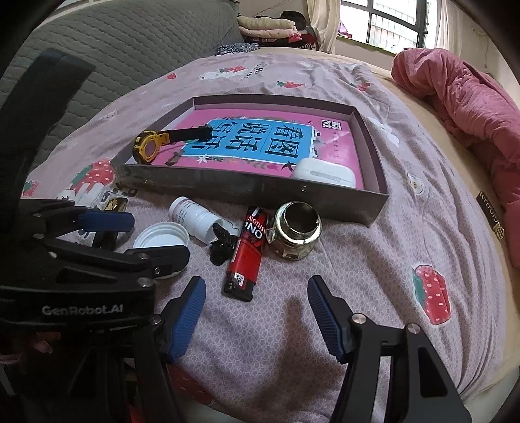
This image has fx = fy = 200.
I'd like to know the width of the red lighter. (Unit: centimetres) 2.2 centimeters.
So how far away from us is the brass pot in this picture in centimetres? 13.5 centimeters.
depth from camera for the red lighter
(Unit: centimetres) 14.7 centimeters.
